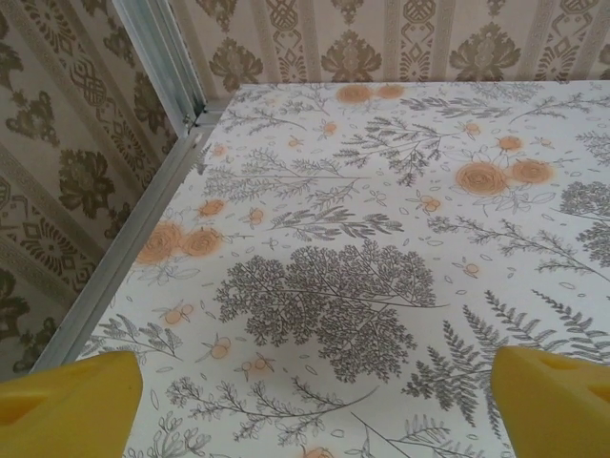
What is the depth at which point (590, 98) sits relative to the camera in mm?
360

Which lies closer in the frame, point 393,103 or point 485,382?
point 485,382

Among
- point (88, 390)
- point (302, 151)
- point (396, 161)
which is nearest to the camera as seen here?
point (88, 390)

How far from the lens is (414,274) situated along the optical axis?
26.4 cm

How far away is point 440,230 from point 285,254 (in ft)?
0.40

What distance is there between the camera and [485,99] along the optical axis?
1.256 feet

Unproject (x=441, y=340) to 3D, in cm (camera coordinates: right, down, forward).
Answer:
(8.4, 6.9, 23.2)

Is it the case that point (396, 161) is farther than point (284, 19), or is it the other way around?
point (284, 19)

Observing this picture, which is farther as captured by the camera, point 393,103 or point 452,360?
point 393,103

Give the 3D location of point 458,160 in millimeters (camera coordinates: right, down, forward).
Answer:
(135, -62, 332)

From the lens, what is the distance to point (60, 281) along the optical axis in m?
0.34

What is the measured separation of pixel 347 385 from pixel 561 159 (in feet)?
0.86

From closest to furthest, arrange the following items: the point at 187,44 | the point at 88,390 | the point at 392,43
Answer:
the point at 88,390, the point at 392,43, the point at 187,44

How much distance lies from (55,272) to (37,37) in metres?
0.20

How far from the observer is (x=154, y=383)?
0.24 metres

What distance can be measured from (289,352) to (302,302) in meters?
0.04

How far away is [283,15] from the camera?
400 millimetres

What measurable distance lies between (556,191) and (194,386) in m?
0.31

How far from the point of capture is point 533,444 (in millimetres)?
79

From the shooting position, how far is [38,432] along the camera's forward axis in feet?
0.20

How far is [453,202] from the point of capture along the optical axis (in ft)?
0.99

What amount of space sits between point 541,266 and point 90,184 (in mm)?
401

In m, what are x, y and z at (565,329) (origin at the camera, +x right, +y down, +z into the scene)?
(0.158, 0.061, 0.225)
